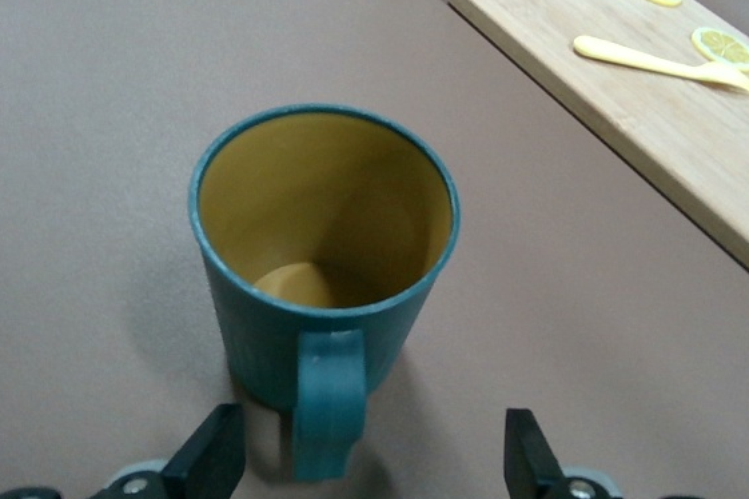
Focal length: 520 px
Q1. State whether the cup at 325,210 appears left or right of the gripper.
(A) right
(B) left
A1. (B)

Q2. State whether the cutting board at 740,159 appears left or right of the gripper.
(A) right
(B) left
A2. (A)

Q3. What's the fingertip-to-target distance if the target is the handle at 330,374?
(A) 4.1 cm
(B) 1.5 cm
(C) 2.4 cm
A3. (A)

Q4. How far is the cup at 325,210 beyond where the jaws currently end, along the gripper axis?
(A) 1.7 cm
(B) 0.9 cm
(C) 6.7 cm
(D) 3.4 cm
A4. (C)

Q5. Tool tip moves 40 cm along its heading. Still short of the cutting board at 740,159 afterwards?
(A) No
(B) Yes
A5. (A)

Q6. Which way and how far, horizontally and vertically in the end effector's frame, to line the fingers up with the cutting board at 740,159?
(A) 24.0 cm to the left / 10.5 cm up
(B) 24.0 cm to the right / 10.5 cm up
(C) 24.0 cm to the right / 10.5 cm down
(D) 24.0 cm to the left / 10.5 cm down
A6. (B)

